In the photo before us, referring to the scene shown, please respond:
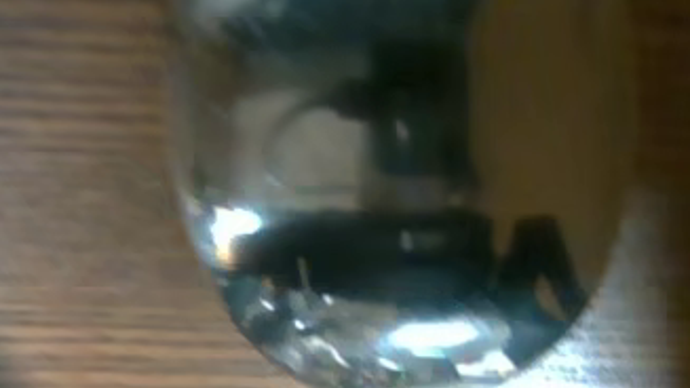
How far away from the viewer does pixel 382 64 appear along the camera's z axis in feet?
0.202

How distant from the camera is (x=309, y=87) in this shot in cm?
6.3

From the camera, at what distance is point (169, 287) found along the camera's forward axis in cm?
8.4

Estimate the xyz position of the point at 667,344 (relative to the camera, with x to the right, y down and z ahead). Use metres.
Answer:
(0.042, 0.020, 0.086)

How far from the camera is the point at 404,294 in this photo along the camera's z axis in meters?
0.063

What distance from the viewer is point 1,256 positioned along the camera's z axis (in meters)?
0.083

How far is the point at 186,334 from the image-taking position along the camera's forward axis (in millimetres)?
87

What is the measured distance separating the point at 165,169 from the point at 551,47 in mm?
43

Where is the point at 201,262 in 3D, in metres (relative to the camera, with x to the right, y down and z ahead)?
(-0.017, 0.008, 0.083)

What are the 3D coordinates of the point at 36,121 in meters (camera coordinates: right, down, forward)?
(-0.033, -0.008, 0.076)

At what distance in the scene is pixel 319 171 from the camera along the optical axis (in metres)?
0.063

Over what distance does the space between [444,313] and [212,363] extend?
39mm

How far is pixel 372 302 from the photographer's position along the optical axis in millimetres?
64

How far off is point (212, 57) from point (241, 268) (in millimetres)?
20

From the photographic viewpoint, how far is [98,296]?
0.085 m

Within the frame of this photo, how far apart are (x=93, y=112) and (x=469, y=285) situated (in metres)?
0.044
